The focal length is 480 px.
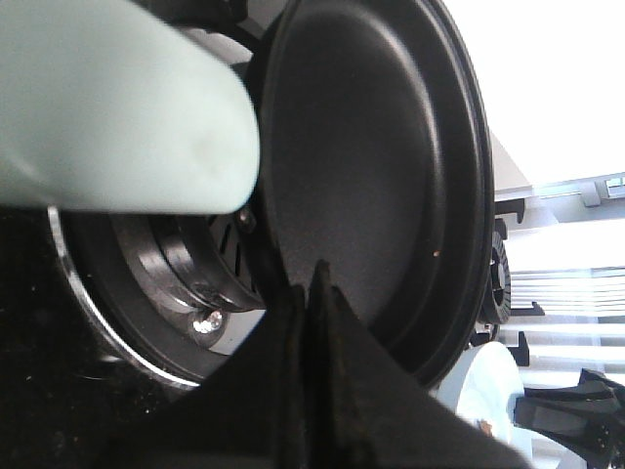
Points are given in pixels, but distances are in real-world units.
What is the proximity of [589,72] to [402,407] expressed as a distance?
28.12 inches

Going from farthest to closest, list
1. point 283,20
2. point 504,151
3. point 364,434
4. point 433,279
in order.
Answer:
point 504,151, point 433,279, point 283,20, point 364,434

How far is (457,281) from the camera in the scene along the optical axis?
0.234 meters

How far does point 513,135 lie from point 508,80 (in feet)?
0.721

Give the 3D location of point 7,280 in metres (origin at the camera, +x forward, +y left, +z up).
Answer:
(0.149, 0.095, -0.021)

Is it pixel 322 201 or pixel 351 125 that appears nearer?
pixel 322 201

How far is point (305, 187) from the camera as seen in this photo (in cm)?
17.8

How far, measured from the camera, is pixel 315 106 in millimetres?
188

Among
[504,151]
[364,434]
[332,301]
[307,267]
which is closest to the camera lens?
[364,434]

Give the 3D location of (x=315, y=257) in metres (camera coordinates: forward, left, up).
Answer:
(0.186, -0.001, -0.017)

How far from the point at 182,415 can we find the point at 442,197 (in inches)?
8.39

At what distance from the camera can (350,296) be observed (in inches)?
8.05

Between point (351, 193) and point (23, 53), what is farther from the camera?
point (351, 193)

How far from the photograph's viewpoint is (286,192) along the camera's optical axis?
0.168 m

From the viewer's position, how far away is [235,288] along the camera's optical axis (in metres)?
0.188

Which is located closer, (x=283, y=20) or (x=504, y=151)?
(x=283, y=20)

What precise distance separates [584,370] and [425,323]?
0.338 m

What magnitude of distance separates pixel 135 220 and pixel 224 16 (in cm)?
11.3

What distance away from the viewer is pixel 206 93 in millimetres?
99

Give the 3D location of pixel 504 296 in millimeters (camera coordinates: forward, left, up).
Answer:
(584, -232, -101)

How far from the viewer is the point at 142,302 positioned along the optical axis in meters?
0.172

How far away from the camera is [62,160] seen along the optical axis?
3.28 inches

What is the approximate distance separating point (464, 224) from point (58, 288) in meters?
0.185
